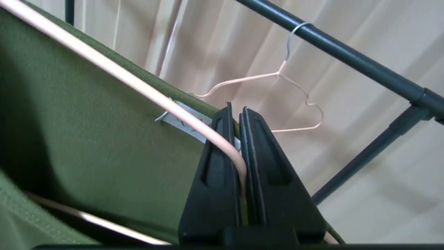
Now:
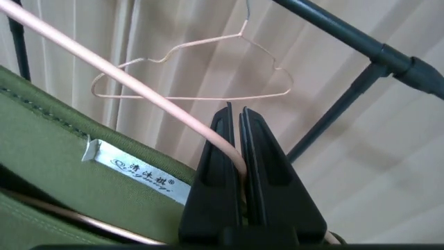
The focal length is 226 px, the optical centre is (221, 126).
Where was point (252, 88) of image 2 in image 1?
[278, 120]
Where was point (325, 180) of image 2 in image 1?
[352, 218]
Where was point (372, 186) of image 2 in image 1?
[406, 229]
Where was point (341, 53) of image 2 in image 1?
[372, 90]
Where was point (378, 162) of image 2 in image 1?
[413, 203]
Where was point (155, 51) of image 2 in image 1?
[185, 80]
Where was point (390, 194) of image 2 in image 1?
[428, 240]
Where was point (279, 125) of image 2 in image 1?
[304, 157]
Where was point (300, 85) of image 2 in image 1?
[328, 119]
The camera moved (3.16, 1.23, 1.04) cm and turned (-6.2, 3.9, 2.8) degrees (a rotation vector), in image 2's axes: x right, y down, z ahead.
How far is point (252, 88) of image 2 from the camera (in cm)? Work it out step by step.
In image 1: (278, 120)
Lens distortion: small
With the camera's turn undone = (278, 120) rotated by (6.2, -3.9, -2.8) degrees = (261, 93)
Disparity in x = 261 - 252 = 9 px, too small to triangulate
Depth ≈ 66.3 cm
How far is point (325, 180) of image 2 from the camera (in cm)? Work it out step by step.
In image 1: (352, 218)
Lens distortion: small
With the camera's turn undone = (352, 218) rotated by (6.2, -3.9, -2.8) degrees = (332, 182)
Disparity in x = 332 - 325 = 7 px, too small to triangulate
Depth ≈ 76.4 cm
